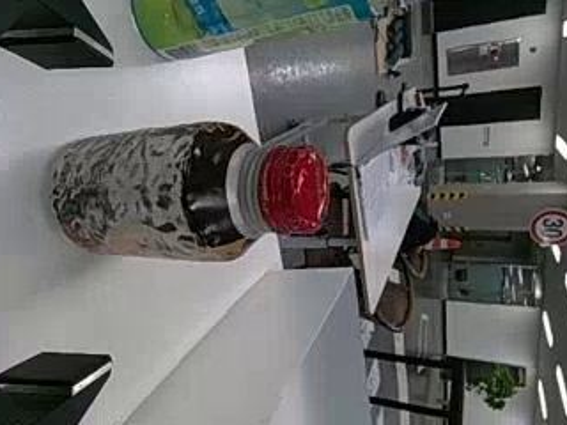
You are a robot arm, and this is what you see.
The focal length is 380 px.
The camera sees the red-capped bottle at pixel (x=155, y=192) at a depth of 15.5 cm.
The camera sees the bin at pixel (x=279, y=346) at a depth of 27.5 cm.
The camera sees the surface at (x=206, y=362) at a depth of 27.5 cm.
